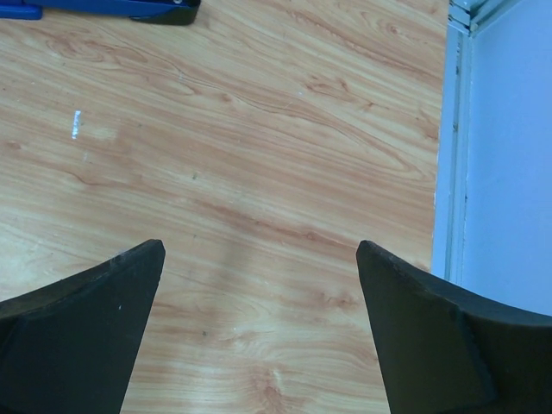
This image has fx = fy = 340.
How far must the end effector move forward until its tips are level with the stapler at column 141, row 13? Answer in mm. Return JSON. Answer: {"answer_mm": 256}
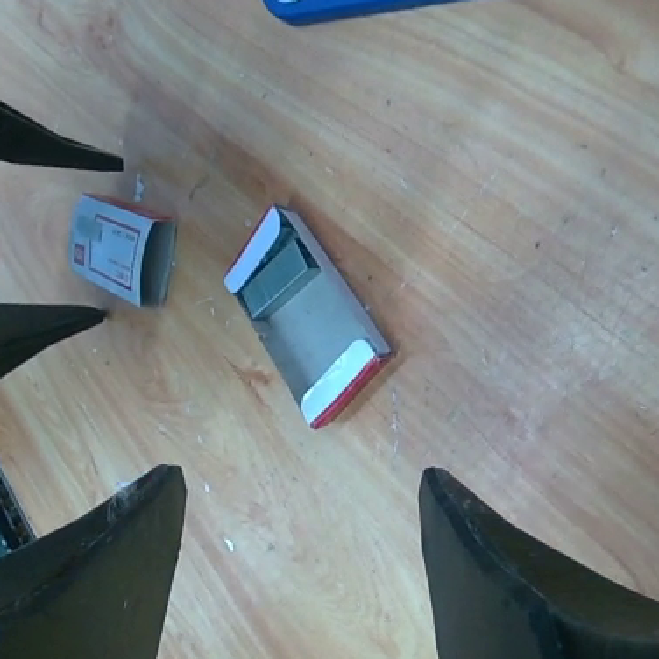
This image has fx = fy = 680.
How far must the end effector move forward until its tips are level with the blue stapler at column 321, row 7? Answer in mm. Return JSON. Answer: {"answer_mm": 159}
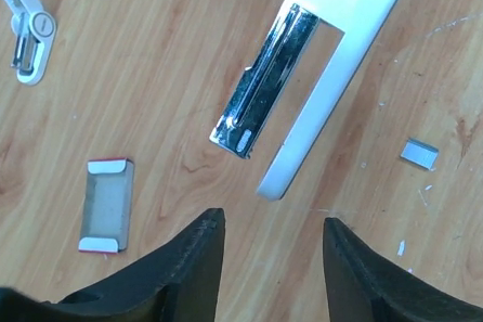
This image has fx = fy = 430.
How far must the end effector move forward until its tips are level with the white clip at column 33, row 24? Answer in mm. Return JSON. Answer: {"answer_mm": 254}
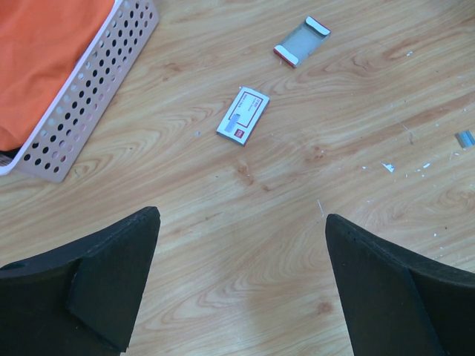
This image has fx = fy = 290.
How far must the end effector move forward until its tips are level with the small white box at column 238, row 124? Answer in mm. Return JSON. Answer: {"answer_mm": 195}
